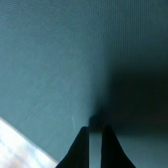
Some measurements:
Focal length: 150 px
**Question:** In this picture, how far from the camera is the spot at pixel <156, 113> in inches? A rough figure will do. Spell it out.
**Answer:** Four inches

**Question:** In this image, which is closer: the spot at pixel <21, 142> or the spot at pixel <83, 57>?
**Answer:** The spot at pixel <83, 57>

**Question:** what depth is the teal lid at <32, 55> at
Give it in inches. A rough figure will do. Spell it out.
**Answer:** Four inches

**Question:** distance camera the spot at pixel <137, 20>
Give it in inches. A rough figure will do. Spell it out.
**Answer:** Three inches

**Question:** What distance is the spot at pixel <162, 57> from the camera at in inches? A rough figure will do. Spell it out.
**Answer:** Three inches

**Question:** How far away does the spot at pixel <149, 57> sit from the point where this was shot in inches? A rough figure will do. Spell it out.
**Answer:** Three inches

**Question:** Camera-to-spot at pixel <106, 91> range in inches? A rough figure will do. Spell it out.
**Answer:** Four inches

